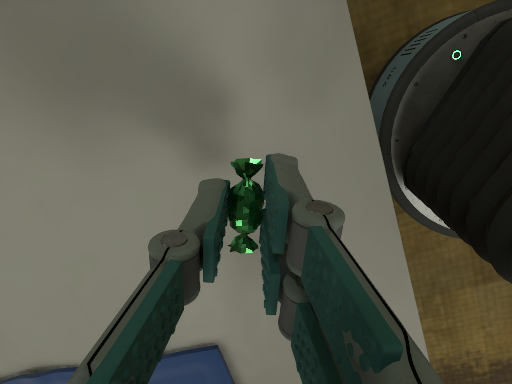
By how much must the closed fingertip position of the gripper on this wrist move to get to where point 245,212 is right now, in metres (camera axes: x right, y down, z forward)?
(0.000, -0.001, 0.008)

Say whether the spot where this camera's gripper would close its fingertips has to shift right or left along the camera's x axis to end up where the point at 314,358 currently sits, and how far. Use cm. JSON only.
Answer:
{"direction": "right", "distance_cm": 1.9}

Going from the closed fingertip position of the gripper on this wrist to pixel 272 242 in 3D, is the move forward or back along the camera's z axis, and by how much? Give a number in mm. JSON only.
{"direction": "back", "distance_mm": 29}

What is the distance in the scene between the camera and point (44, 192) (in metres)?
0.22

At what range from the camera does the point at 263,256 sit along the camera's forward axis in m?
0.12

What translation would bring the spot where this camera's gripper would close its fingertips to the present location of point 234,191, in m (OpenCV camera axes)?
(-0.005, -0.011, 0.008)

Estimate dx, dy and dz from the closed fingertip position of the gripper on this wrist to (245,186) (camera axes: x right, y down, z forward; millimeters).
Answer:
(0, -13, 7)

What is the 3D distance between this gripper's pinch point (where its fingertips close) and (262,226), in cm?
1.1

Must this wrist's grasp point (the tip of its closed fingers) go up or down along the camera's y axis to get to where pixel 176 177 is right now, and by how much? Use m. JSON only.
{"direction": "up", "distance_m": 0.020}

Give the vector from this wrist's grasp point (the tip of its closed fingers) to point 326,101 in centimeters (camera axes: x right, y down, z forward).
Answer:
(4.4, -6.1, 5.0)

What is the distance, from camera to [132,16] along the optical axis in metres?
0.17

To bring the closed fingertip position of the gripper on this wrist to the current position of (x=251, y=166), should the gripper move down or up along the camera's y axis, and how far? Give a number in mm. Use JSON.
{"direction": "up", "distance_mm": 21}

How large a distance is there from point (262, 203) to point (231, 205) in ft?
0.04

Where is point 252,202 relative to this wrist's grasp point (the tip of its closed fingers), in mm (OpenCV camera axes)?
(3, -6, 6)

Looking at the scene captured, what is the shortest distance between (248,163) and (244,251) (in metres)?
0.04

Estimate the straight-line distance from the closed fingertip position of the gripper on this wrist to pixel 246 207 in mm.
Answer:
8

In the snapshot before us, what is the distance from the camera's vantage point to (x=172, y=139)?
0.20m

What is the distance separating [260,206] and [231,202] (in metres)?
0.01

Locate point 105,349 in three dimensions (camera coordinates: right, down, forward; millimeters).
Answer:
(-29, 30, 61)

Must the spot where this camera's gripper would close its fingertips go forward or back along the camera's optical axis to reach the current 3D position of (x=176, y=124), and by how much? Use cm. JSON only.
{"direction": "forward", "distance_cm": 6.3}
